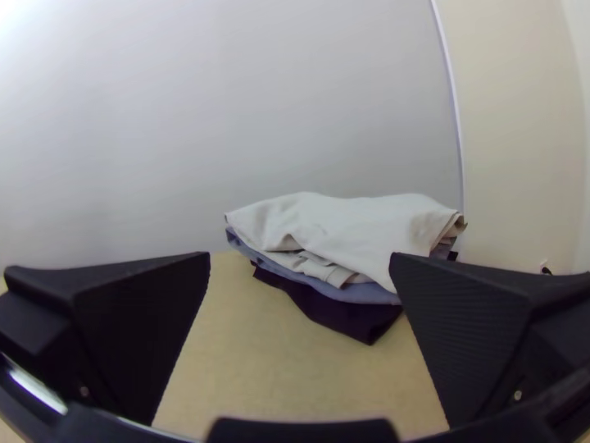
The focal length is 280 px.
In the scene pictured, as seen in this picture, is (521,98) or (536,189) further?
(536,189)

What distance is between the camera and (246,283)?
42.9 centimetres

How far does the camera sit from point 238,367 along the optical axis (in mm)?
257

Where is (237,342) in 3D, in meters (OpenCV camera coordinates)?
(-0.066, 0.139, 0.295)

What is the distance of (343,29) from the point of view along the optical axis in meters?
0.542

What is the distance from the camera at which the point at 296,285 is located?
0.361m

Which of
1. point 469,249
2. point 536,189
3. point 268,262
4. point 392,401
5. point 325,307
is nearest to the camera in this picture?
point 392,401

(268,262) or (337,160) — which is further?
(337,160)

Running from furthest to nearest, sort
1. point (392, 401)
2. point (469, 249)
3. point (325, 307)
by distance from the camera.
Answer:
point (469, 249) > point (325, 307) > point (392, 401)

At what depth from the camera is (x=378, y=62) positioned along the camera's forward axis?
1.884ft

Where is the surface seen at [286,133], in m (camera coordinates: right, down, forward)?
(-0.020, -0.193, 0.599)

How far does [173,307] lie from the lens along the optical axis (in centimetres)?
7.7

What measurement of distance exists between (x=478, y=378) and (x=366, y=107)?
64.1 centimetres

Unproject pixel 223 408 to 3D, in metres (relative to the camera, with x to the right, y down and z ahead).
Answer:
(-0.064, 0.169, 0.204)

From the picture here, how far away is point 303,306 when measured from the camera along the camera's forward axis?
33.4 cm

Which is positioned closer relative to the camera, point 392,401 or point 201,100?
point 392,401

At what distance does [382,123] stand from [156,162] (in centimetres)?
53.9

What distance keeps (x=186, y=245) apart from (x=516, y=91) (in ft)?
2.856

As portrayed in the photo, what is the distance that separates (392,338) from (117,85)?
72.1cm

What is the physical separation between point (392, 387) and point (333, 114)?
0.554 meters

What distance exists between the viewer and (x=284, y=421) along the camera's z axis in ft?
0.617

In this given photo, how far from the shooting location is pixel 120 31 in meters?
0.469

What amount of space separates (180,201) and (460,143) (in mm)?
742
